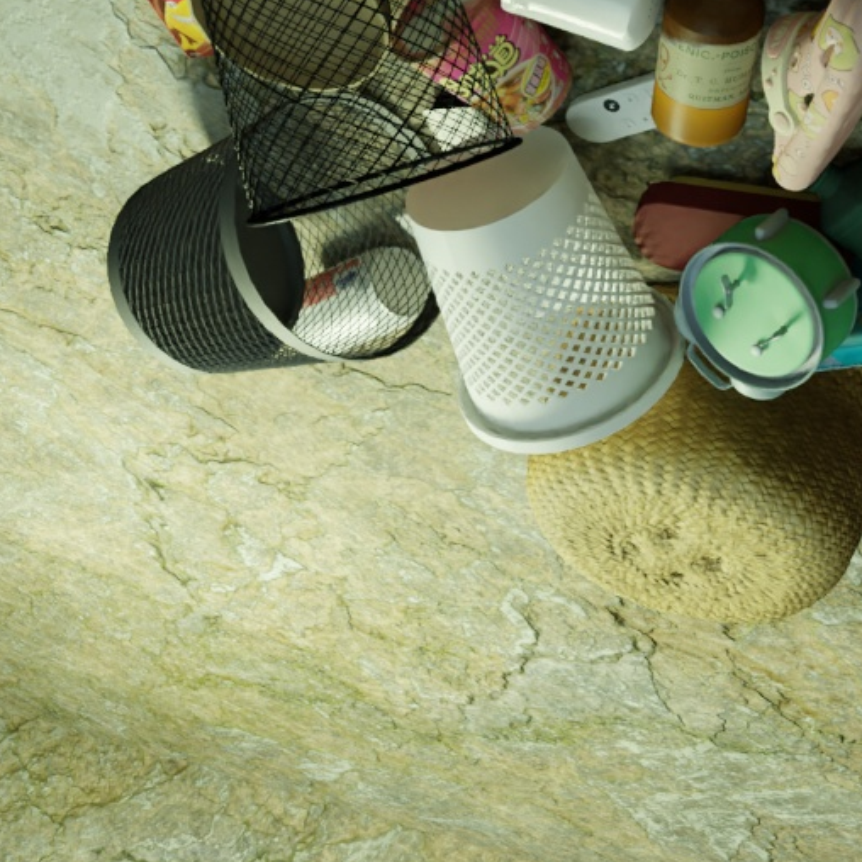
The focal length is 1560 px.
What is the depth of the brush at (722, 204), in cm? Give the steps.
Edge pixels: (639, 253), (815, 197)
Actual size across the line of sight ≈ 14.5 cm
Size in pixels = √((815 − 639)² + (253 − 197)²) = 185 px
Distance from the camera = focal length × actual size ÷ size in pixels = 1560 × 14.5 ÷ 185 = 122.3 cm
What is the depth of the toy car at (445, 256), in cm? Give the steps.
Edge pixels: (396, 215), (436, 291)
Actual size across the line of sight ≈ 7.7 cm
Size in pixels = √((436 − 396)² + (291 − 215)²) = 86 px
Distance from the camera = focal length × actual size ÷ size in pixels = 1560 × 7.7 ÷ 86 = 139.7 cm
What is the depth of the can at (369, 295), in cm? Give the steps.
Edge pixels: (302, 299), (428, 299)
Actual size across the line of sight ≈ 11.7 cm
Size in pixels = 428 − 302 = 126 px
Distance from the camera = focal length × actual size ÷ size in pixels = 1560 × 11.7 ÷ 126 = 144.9 cm
